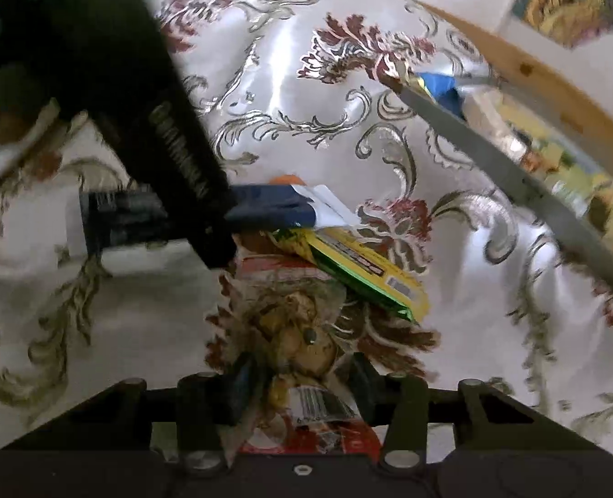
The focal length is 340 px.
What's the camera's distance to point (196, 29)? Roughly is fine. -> 33 cm
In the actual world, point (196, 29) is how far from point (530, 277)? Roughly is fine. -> 43 cm
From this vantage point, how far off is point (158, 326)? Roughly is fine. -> 15 cm
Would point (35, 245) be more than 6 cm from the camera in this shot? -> yes
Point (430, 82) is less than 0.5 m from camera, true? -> yes
